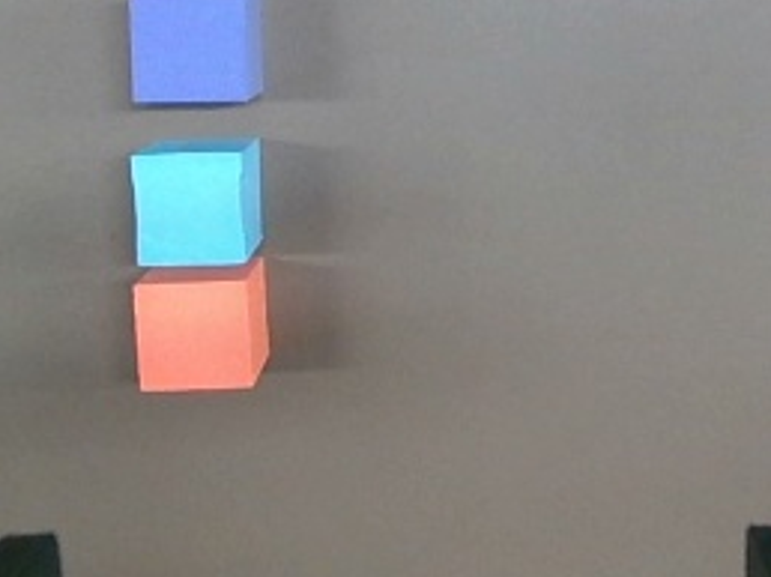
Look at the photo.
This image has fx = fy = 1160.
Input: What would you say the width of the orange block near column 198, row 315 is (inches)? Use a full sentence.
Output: In reality, the orange block near column 198, row 315 is 3 inches wide.
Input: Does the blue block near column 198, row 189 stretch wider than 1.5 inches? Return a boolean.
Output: True
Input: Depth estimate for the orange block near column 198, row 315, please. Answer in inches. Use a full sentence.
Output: Measured from the camera, the orange block near column 198, row 315 is 25 inches away.
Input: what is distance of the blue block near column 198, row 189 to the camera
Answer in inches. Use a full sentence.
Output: From where the picture was taken, the blue block near column 198, row 189 is about 25 inches away.
